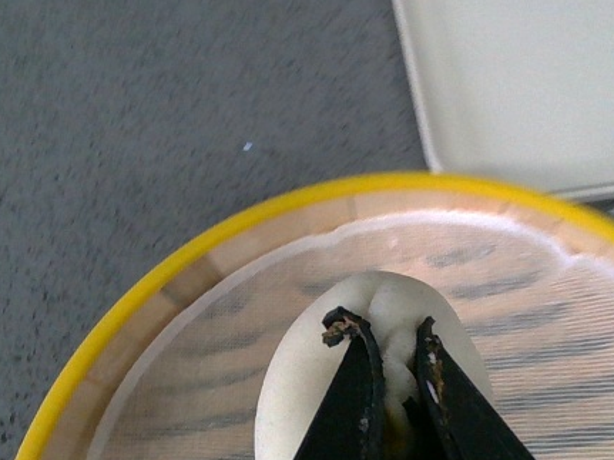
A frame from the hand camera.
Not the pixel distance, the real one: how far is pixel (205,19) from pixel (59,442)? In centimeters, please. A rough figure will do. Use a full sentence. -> distance from pixel (205,19) to pixel (59,442) is roughly 25 centimeters
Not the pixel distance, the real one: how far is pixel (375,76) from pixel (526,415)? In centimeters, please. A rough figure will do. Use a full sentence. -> distance from pixel (375,76) to pixel (526,415) is roughly 18 centimeters
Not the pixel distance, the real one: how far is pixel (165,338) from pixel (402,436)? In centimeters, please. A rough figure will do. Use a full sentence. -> distance from pixel (165,338) to pixel (402,436) is roughly 13 centimeters
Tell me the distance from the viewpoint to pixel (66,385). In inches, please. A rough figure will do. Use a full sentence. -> The estimated depth of pixel (66,385) from the camera is 7 inches.
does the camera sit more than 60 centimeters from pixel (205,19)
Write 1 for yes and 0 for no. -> 0
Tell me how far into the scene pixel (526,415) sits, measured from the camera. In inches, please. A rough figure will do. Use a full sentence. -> In camera coordinates, pixel (526,415) has a depth of 7 inches.
